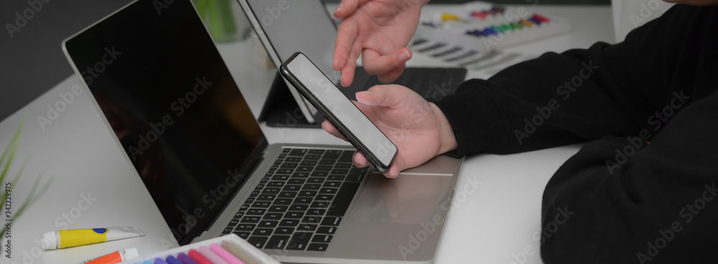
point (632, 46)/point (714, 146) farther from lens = point (632, 46)
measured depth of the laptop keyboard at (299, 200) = 131 cm
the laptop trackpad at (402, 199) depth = 130 cm
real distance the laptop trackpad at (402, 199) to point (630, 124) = 37 cm
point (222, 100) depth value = 142 cm
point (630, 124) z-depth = 144 cm
